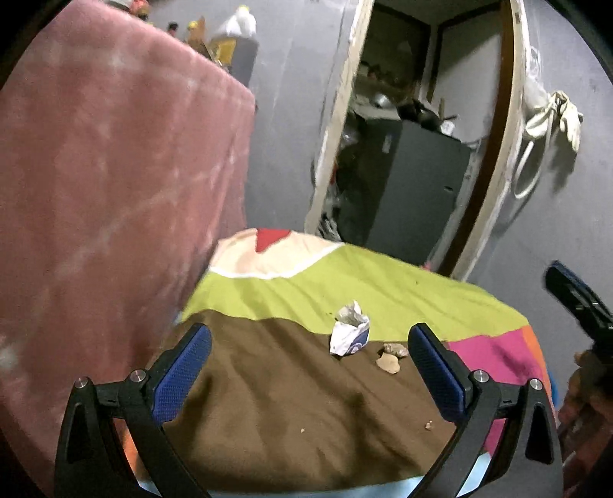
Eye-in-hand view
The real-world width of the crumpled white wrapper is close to 1.3 inches.
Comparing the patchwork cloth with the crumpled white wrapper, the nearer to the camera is the patchwork cloth.
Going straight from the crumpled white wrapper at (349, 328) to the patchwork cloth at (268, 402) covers 3.6 inches.
